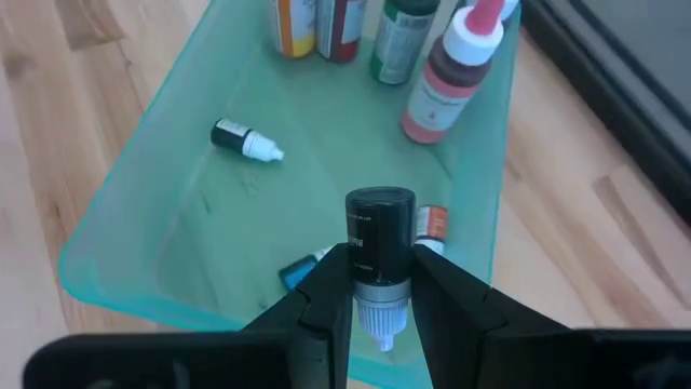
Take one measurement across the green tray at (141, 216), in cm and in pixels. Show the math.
Physical size: about 19.1 cm
Opposite edges: (121, 156), (500, 186)
Size in the image = sqrt((500 - 121)^2 + (186 - 156)^2) = 380 px
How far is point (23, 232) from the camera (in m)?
0.21
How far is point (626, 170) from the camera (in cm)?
27.2
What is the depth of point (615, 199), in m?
0.26
